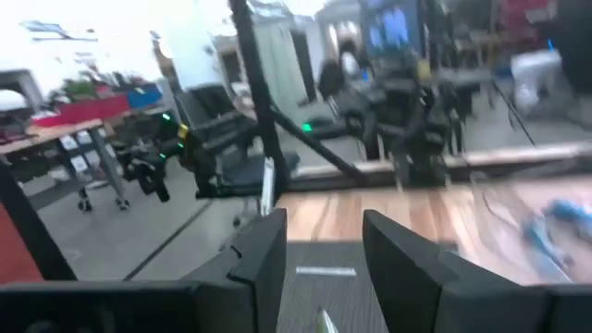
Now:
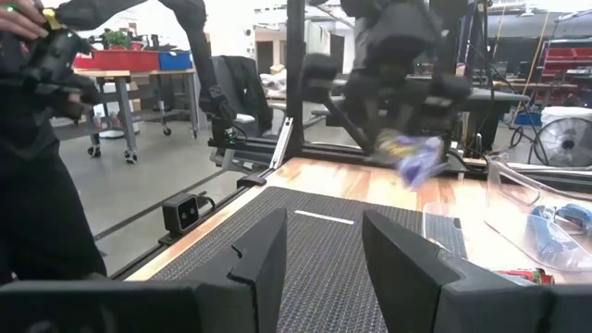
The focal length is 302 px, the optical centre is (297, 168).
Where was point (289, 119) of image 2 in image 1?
[270, 160]
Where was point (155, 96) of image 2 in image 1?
[133, 135]
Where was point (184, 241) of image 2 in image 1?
out of view
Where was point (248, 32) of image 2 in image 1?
[210, 51]
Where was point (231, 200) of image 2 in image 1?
hidden
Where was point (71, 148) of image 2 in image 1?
[61, 208]
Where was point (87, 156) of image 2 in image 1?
[79, 212]
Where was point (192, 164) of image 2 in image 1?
[185, 195]
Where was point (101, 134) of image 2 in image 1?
[87, 186]
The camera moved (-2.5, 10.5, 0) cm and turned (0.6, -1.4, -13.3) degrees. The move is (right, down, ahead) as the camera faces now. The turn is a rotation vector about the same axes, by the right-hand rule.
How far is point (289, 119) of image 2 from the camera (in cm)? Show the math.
Same point in image 1: (270, 160)
Lens distortion: small
Corrected for the turn = (270, 160) rotated by (-0.6, 1.4, 13.3) degrees = (280, 158)
Disparity in y = 158 - 119 = 39 px
Pixels from centre = 158 - 168 = -10 px
Depth = (focal length * move down - pixels from centre * move ahead) / disparity = (302 * 10.5 - (-10) * 0) / 39 = (3171 - 0) / 39 = 3171 / 39 = 81.3 cm
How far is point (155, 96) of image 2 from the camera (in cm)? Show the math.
Same point in image 1: (133, 135)
Lens distortion: small
Corrected for the turn = (133, 135) rotated by (-0.6, 1.4, 13.3) degrees = (154, 103)
Disparity in y = 103 - 96 = 7 px, too small to triangulate
Estimated depth ~ 423.1 cm
